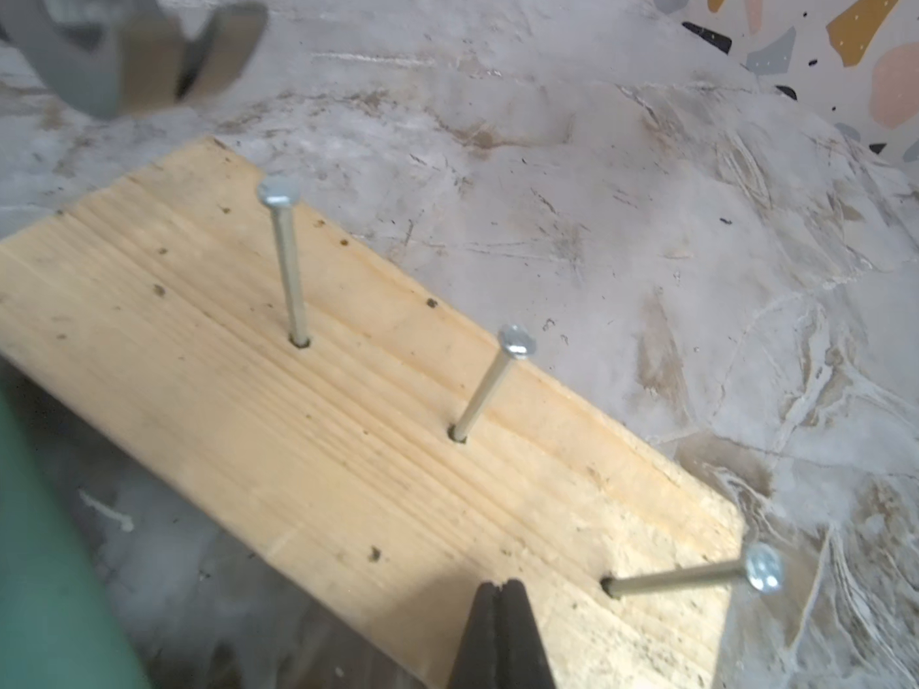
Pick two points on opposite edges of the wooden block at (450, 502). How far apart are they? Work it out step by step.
True size ≈ 20.0 cm
Opposite edges: (50, 218), (709, 687)
Size in the image = √((709 − 50)² + (687 − 218)²) = 809 px
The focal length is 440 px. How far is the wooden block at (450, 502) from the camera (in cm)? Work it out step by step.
Depth = focal length × true size ÷ size in the image = 440 × 20.0 ÷ 809 = 10.9 cm
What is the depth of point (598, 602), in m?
0.10
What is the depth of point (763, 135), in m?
0.32
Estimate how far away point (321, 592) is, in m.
0.09
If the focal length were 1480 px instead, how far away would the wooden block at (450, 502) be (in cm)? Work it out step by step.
Depth = focal length × true size ÷ size in the image = 1480 × 20.0 ÷ 809 = 36.6 cm
